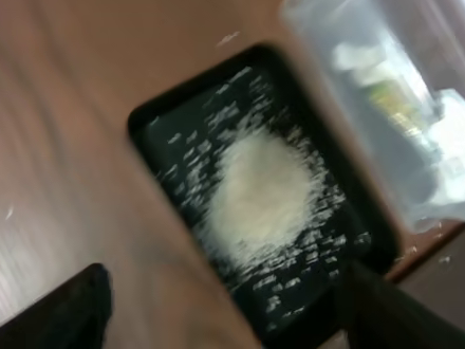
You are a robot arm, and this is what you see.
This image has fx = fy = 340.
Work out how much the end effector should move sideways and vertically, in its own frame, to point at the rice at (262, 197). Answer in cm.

4.3 cm to the right / 12.4 cm down

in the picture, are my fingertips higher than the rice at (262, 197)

No

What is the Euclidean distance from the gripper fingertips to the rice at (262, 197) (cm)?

Roughly 27.2 cm

